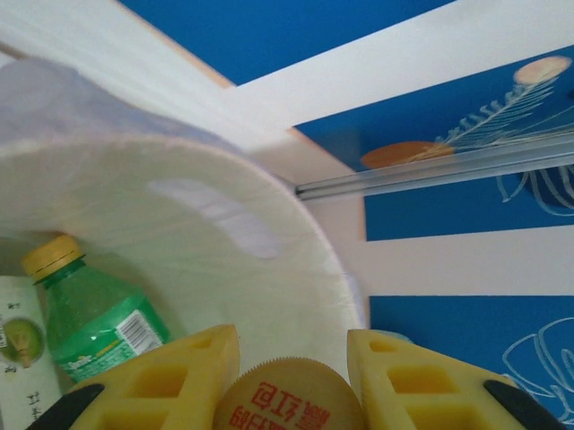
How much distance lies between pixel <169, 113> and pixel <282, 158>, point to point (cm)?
22.9 cm.
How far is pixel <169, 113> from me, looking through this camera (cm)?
47.7 cm.
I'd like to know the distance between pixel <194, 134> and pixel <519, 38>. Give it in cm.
36.8 cm.
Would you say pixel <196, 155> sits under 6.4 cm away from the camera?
Nope.
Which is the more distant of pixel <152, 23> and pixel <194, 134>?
Pixel <152, 23>.
